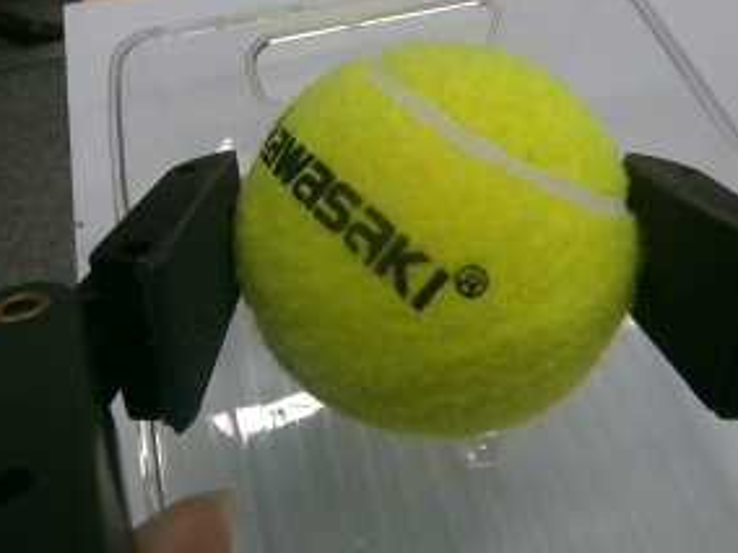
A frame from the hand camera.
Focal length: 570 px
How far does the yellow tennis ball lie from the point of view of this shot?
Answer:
3.2 inches
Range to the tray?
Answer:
10.2 inches
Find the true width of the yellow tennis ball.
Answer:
2.6 inches
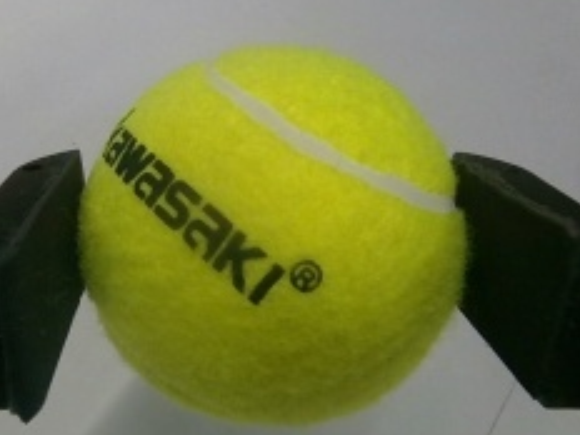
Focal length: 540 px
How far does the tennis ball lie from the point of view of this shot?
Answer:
3.2 inches
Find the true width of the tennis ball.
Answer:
2.6 inches
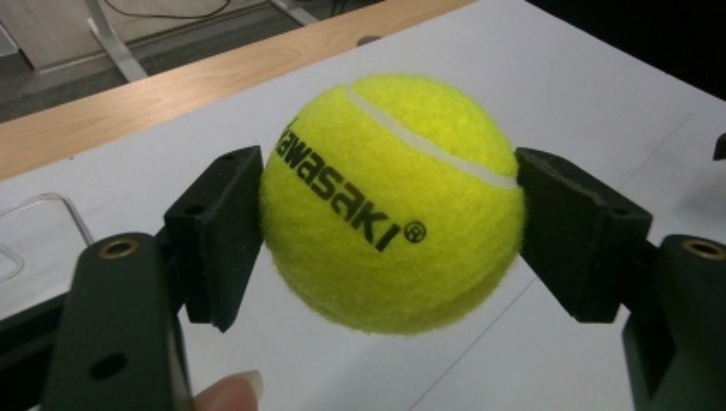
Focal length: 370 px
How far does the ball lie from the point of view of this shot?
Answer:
3.2 inches
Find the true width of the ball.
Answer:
2.7 inches
